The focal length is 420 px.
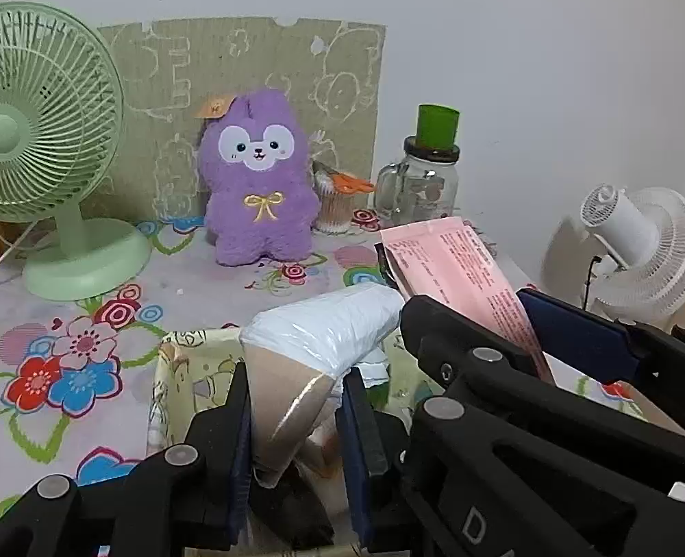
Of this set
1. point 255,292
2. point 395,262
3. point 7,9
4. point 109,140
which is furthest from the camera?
point 255,292

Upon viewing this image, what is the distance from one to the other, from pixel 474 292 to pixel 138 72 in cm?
51.3

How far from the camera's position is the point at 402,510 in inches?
2.62

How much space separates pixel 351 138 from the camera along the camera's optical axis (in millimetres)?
593

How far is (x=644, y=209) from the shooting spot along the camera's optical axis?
674mm

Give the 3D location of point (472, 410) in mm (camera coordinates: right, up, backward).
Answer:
(23, -23, -69)

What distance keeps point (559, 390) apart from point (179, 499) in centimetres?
7.4

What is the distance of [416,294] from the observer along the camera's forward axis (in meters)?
0.135

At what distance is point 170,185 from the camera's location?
0.552 metres

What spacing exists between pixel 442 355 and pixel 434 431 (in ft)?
0.134

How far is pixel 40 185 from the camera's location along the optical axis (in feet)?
0.975

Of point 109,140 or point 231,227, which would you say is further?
point 231,227

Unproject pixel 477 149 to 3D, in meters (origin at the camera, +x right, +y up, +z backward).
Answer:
(0.230, 0.213, -0.662)

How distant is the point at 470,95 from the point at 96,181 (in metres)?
0.546

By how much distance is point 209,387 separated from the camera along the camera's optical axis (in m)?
0.270

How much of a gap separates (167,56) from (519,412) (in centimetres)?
55.3

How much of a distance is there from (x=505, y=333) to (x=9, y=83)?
376 mm

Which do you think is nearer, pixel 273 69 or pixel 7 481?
pixel 7 481

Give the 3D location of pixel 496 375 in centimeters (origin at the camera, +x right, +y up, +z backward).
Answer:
(3.2, -2.0, -8.0)

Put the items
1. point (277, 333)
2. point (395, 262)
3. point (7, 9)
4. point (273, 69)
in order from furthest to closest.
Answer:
point (273, 69)
point (7, 9)
point (395, 262)
point (277, 333)

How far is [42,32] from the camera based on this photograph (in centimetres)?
23.0

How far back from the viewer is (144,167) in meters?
0.526
